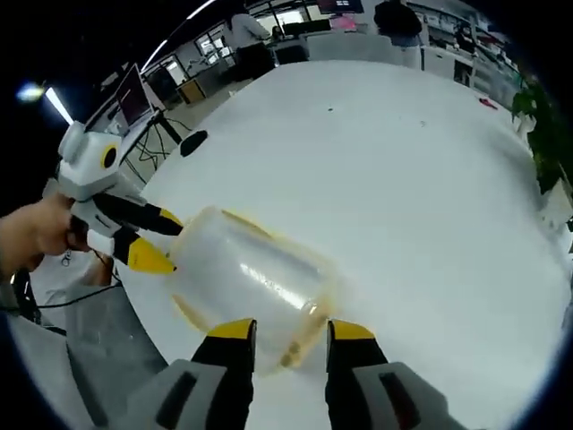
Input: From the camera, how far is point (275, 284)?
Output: 21.9 centimeters
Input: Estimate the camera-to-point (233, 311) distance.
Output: 21.7 centimeters
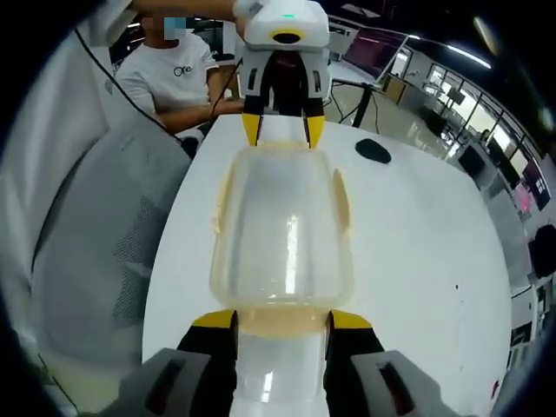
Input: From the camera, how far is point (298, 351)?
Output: 19.3 centimeters
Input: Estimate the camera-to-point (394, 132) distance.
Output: 215.7 centimeters
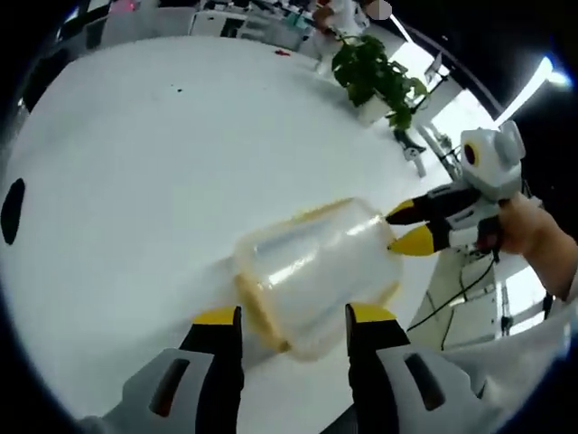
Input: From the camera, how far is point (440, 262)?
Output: 211.8 centimeters
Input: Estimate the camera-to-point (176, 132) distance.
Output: 22.4 centimeters
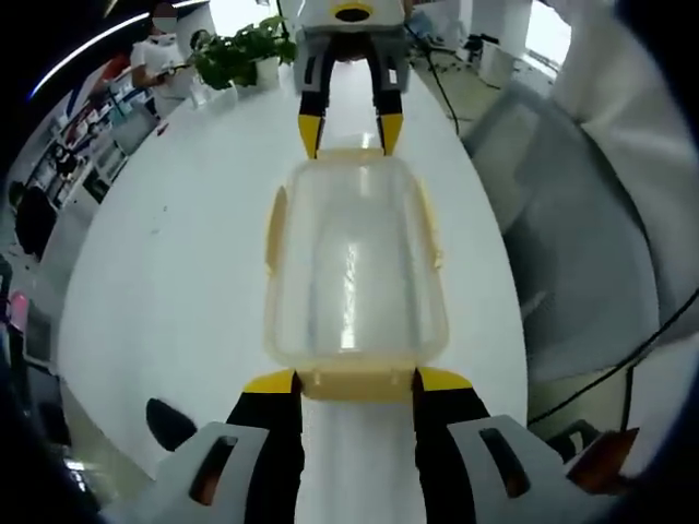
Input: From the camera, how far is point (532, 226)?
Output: 25.5 centimeters
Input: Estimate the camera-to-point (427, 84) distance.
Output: 210.0 centimeters
